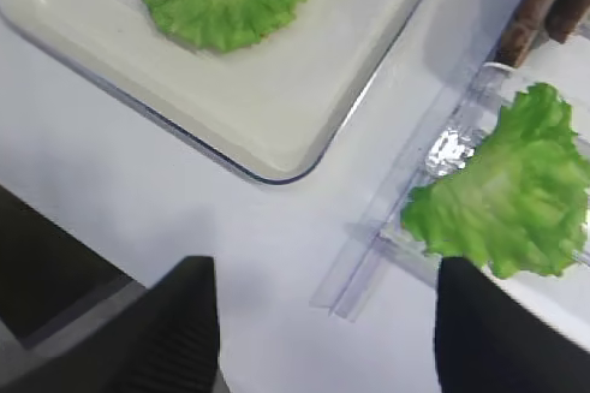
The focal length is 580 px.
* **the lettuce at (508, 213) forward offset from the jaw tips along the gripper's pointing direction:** 15.3 cm
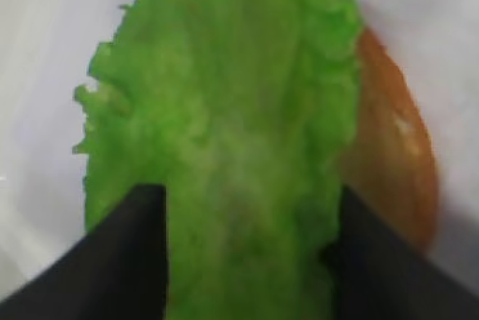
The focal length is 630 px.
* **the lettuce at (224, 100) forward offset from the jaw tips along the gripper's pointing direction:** 1.6 cm
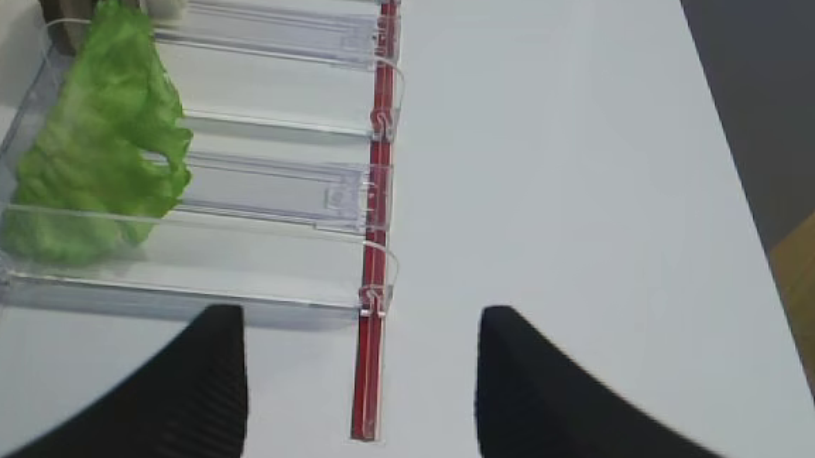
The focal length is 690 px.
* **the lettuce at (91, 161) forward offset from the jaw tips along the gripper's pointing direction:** 16.8 cm
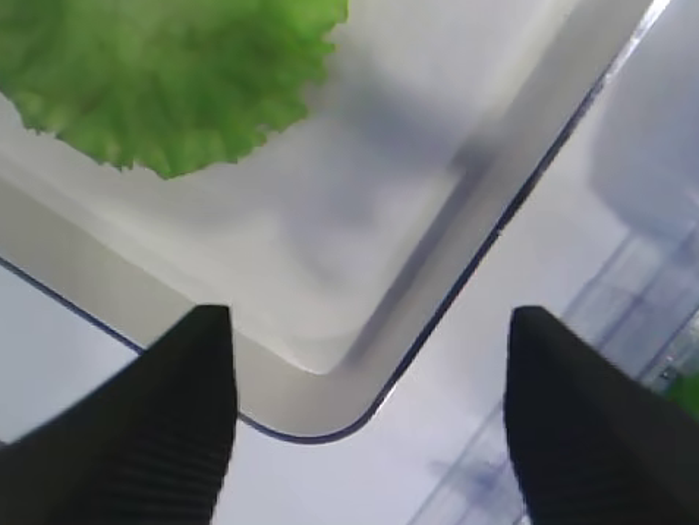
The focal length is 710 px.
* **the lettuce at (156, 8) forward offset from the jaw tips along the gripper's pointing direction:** 9.7 cm
